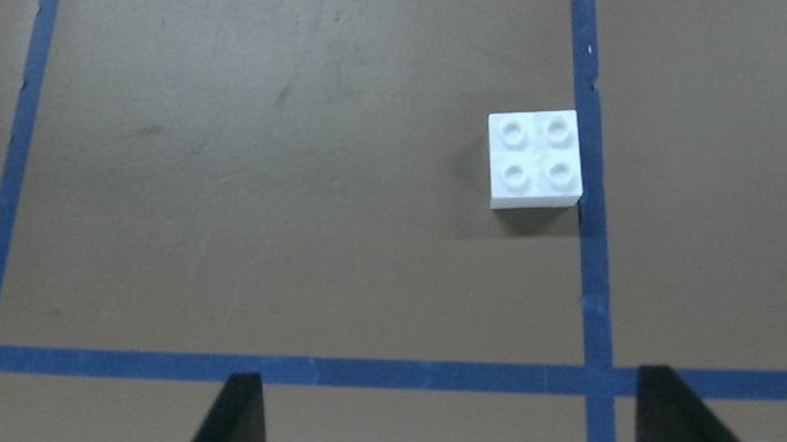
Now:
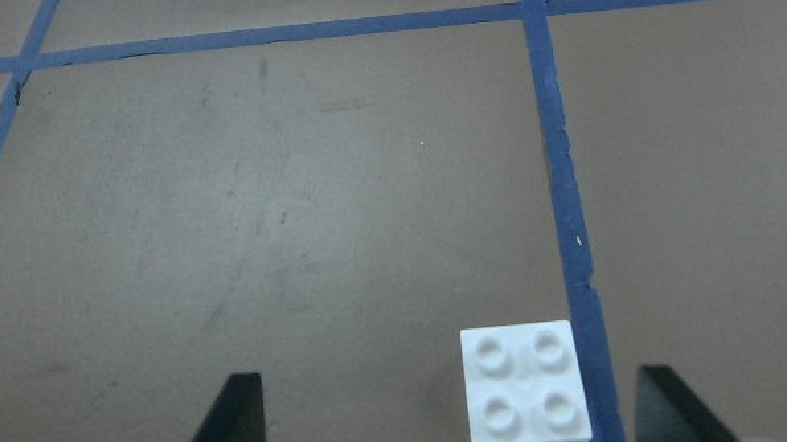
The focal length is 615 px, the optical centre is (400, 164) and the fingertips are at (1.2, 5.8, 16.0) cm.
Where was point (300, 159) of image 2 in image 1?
out of view
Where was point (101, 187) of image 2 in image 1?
out of view
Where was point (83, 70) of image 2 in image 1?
out of view
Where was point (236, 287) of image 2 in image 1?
[299, 73]
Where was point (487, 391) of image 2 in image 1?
[507, 159]
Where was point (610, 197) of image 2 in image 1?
[621, 14]
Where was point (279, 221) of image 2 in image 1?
[334, 19]
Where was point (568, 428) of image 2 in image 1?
[565, 187]
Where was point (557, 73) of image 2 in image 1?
out of view
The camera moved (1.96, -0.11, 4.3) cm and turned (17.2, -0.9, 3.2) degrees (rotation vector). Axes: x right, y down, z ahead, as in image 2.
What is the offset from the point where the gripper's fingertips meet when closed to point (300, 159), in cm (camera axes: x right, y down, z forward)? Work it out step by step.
Match in image 1: out of view, so can't triangulate
Depth by eye: about 24.4 cm
Right of the camera = (x - centre x) * depth / focal length = (300 - 400) * 24.4 / 615 = -4.0 cm
Down from the camera = (y - centre y) * depth / focal length = (159 - 164) * 24.4 / 615 = -0.2 cm
From the fingertips = (right, down, depth) - fingertips = (-4.0, -0.2, 24.4) - (1.2, 5.8, 16.0) = (-5.2, -6.0, 8.4) cm
Between the fingers? no
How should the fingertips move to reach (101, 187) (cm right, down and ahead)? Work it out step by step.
Match in image 1: out of view, so can't triangulate
Depth by eye: about 25.0 cm
Right of the camera = (x - centre x) * depth / focal length = (101 - 400) * 25.0 / 615 = -12.2 cm
Down from the camera = (y - centre y) * depth / focal length = (187 - 164) * 25.0 / 615 = 0.9 cm
From the fingertips = (right, down, depth) - fingertips = (-12.2, 0.9, 25.0) - (1.2, 5.8, 16.0) = (-13.4, -4.9, 9.0) cm
Between the fingers? no
